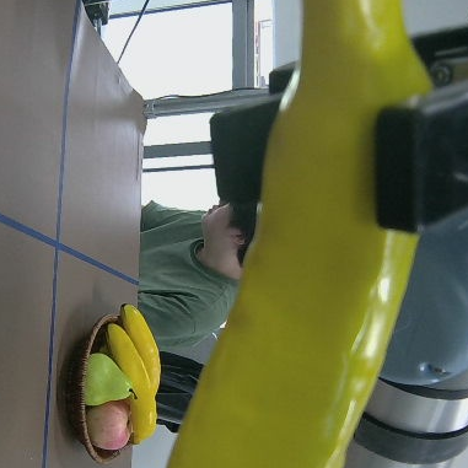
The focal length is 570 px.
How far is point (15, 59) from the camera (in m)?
0.707
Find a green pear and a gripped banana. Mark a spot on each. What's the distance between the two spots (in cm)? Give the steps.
Green pear: pixel (108, 385), depth ≈ 82.0 cm
Gripped banana: pixel (256, 462), depth ≈ 14.1 cm
Offset across the image ≈ 15.1 cm
Depth offset = 82.0 − 14.1 = 67.9 cm
Straight-line distance = √(offset across the image² + depth offset²) = √(15.1² + 67.9²) = 69.6 cm
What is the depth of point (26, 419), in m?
0.720
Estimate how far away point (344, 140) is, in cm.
12.8
